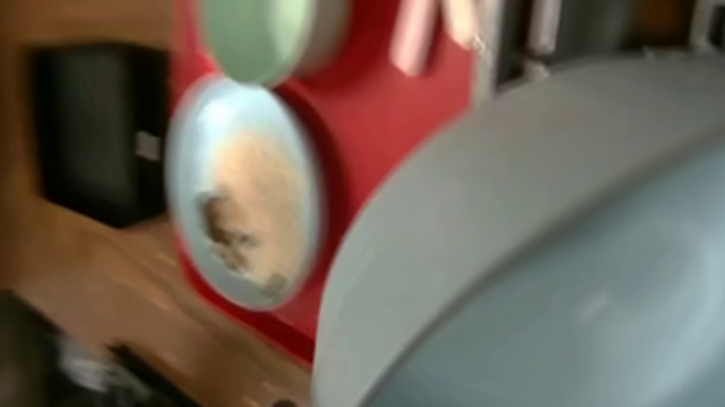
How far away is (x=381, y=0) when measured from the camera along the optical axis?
38.1 centimetres

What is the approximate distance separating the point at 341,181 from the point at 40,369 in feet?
4.214

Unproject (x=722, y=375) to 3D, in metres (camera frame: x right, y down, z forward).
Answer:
(0.074, 0.036, 0.134)

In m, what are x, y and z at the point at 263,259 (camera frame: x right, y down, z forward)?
(-0.081, 0.045, 0.494)

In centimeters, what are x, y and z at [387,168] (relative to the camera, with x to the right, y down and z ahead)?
(1.5, -2.3, 39.9)

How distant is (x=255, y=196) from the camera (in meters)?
0.488

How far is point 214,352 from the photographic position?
583 millimetres

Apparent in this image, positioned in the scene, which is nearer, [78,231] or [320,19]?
[320,19]

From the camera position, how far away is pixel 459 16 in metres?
0.338

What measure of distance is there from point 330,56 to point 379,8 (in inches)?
1.83

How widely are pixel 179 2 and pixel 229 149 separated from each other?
0.140 metres

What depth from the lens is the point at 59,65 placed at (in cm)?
62.9

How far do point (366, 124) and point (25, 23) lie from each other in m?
0.590

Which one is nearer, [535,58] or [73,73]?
[535,58]

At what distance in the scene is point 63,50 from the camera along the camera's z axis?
61.6cm

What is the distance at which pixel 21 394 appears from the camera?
136.9cm

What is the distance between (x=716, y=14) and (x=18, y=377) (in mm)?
1524

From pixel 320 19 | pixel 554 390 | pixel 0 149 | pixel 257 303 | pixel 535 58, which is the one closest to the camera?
pixel 554 390

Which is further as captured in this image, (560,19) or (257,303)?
(257,303)

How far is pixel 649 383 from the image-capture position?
0.139 metres

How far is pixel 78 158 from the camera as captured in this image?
0.633m

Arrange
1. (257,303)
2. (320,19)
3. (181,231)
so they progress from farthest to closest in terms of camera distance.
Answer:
(181,231) → (257,303) → (320,19)

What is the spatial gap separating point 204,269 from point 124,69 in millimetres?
196
